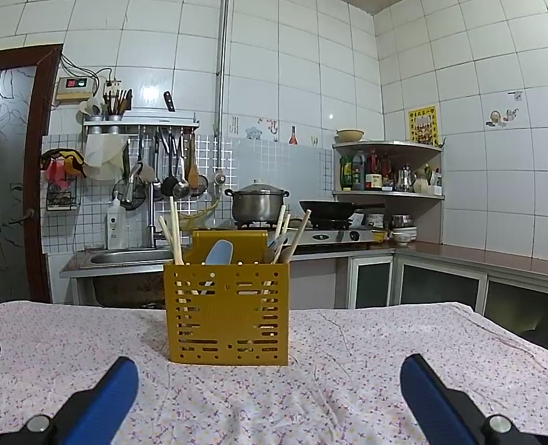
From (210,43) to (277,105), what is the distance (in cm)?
57.0

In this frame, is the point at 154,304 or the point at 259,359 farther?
the point at 154,304

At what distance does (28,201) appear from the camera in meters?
1.255

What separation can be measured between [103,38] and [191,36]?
0.512m

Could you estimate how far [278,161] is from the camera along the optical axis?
190.6cm

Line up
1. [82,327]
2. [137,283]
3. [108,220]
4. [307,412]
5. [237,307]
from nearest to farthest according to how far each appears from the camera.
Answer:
[307,412] → [237,307] → [82,327] → [137,283] → [108,220]

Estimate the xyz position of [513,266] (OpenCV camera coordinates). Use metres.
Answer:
(1.016, 0.147, 1.069)

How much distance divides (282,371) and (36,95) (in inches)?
68.50

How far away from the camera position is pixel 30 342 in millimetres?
364

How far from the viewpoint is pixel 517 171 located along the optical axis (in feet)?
4.647

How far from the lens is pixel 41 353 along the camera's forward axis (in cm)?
33.6

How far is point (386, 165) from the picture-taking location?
2021 millimetres

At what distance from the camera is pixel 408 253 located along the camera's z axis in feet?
4.933

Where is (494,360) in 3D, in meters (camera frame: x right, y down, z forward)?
(0.304, 0.176, 0.330)

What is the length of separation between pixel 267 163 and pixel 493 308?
1.422m

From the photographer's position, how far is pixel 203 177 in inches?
64.47

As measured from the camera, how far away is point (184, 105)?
63.96 inches

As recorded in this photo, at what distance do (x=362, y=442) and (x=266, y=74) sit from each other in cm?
198.0

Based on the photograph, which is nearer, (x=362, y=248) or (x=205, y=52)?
(x=362, y=248)

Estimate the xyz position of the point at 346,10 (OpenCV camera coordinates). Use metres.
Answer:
(0.585, -1.754, 2.159)

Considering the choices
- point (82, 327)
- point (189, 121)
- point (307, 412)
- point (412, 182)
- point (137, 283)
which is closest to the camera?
point (307, 412)

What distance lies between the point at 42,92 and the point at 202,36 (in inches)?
37.56

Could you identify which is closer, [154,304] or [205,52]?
[154,304]
